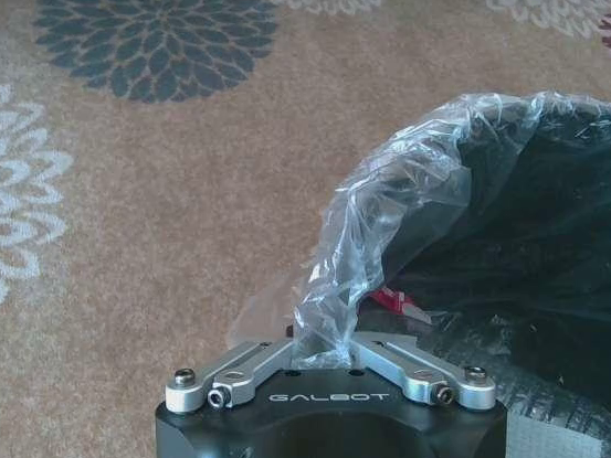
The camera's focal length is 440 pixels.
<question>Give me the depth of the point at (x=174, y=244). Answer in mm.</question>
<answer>around 522 millimeters</answer>
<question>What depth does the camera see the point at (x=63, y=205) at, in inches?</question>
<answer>around 21 inches</answer>
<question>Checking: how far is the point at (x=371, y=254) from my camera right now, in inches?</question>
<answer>around 6 inches</answer>
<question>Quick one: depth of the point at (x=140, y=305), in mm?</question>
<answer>around 483 millimeters</answer>
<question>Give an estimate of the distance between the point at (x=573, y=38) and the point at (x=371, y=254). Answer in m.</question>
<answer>around 0.93 meters</answer>
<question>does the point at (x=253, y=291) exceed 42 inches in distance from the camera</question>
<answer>no</answer>
